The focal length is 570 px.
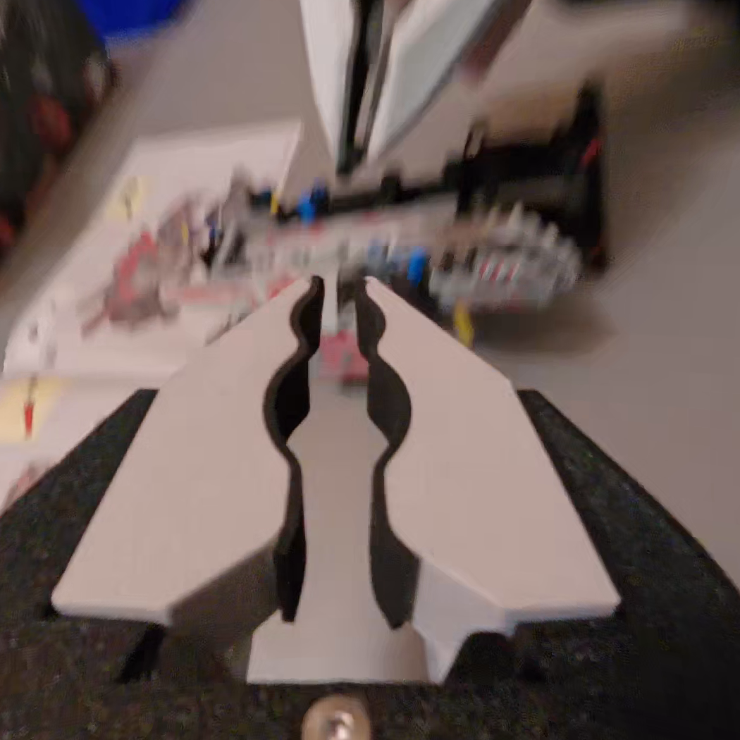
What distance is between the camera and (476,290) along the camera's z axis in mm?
195

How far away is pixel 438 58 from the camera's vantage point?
5.35 inches

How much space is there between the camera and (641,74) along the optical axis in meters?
0.32

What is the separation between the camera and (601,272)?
9.94 inches

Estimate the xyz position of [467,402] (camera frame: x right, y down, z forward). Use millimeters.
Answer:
(16, 5, 96)

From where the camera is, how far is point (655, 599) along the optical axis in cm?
6.8

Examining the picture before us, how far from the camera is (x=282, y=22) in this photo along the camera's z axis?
442 mm

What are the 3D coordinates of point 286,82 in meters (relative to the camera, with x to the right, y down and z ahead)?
(-0.061, -0.207, 0.393)

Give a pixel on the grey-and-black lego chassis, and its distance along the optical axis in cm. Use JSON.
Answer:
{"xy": [434, 245], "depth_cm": 19.4}

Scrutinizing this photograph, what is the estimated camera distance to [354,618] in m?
0.20

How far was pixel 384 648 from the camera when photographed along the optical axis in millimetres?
191

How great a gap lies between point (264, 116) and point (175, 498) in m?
0.36
